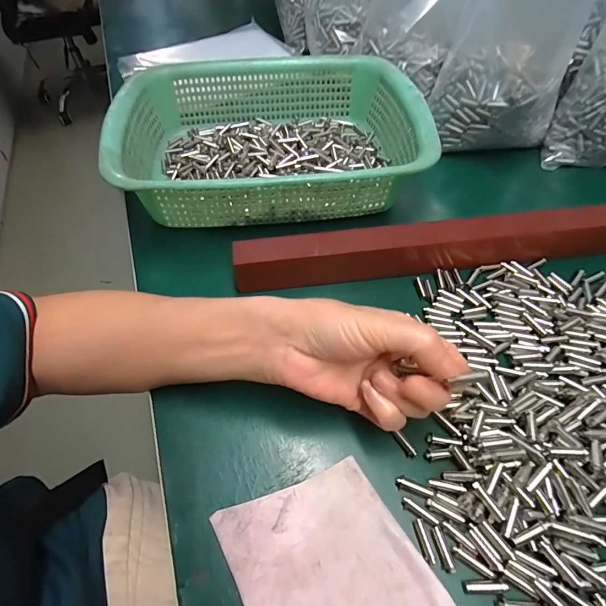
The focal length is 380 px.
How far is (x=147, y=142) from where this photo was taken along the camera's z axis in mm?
396

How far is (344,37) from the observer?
52.5cm

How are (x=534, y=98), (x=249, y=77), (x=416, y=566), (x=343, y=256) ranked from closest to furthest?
1. (x=416, y=566)
2. (x=343, y=256)
3. (x=534, y=98)
4. (x=249, y=77)

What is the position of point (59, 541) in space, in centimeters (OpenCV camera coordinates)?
(-20.7, 20.1, 32.3)

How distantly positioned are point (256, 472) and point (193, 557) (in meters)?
0.054

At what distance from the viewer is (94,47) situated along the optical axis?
1831 mm

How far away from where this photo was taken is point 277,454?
9.66 inches

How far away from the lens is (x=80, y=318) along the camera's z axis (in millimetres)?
256

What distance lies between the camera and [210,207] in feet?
1.090

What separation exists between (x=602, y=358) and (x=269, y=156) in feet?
1.061

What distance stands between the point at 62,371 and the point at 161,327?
76mm

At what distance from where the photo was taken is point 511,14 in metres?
0.385

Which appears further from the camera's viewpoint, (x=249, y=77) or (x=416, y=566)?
(x=249, y=77)

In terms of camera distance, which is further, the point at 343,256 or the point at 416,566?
the point at 343,256

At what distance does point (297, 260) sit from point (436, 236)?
117 mm

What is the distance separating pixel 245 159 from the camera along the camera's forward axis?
0.368 meters

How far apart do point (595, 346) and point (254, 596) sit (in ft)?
0.922

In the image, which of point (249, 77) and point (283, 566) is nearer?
point (283, 566)

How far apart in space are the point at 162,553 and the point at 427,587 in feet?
0.835

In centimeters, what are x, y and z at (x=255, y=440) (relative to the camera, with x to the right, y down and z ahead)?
(-3.1, 8.9, 25.1)

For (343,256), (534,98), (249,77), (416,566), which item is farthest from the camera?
(249,77)

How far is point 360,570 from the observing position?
8.25 inches

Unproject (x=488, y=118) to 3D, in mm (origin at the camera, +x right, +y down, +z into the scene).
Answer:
(192, -193, 395)
